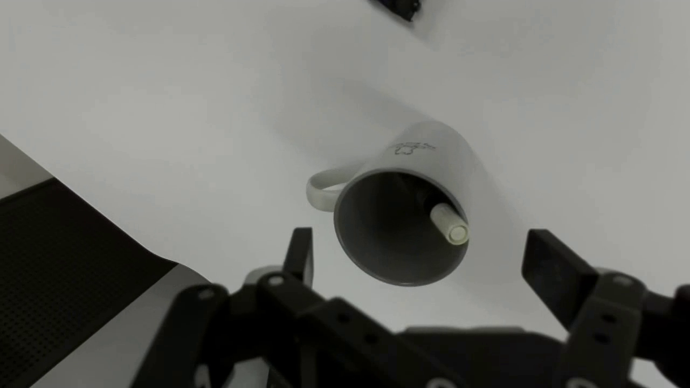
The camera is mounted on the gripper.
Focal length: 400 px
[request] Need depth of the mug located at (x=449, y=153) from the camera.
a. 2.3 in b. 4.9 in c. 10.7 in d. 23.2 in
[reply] c.
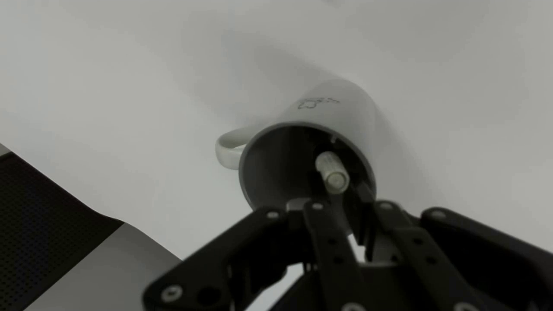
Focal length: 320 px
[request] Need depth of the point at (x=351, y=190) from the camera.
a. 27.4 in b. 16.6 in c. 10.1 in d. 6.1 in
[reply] d.
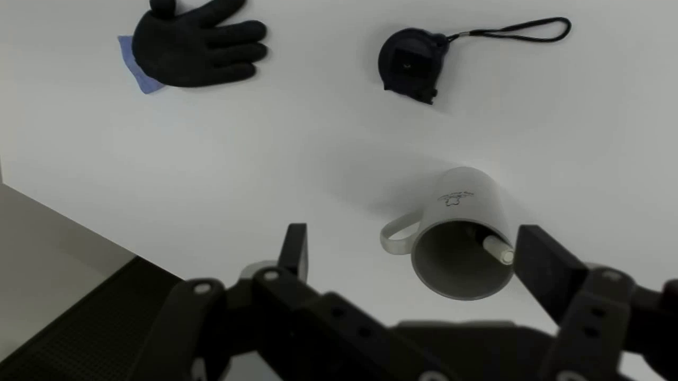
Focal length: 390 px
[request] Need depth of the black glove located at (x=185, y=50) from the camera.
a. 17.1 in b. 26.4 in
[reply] a.
